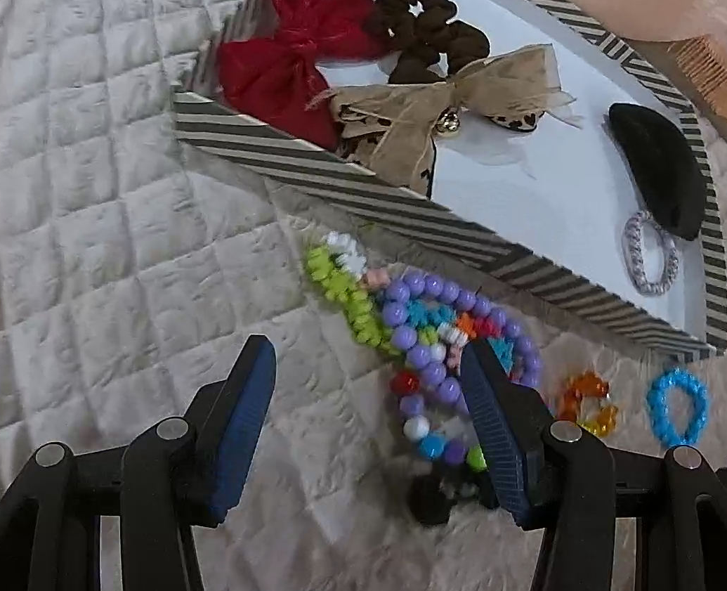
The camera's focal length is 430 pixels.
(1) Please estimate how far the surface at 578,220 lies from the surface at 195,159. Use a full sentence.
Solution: The direct distance between the surface at 578,220 and the surface at 195,159 works out to 20.4 centimeters.
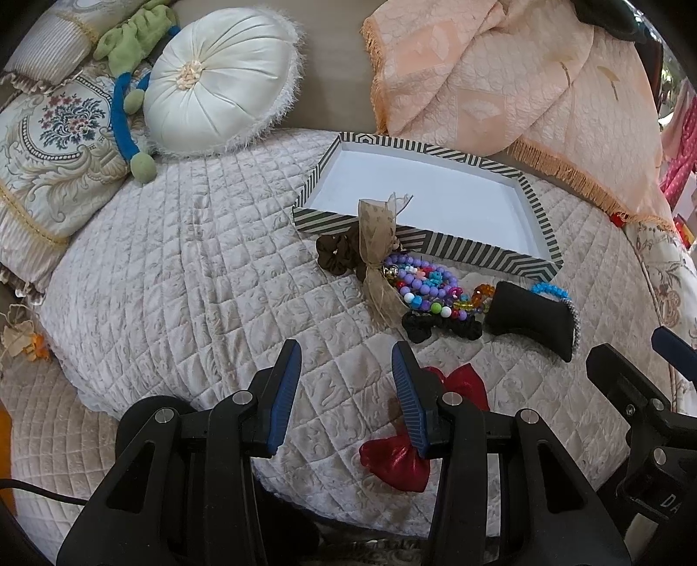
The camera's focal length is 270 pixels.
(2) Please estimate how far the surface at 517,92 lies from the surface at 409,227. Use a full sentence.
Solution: The direct distance between the surface at 517,92 and the surface at 409,227 works out to 40.5 centimeters.
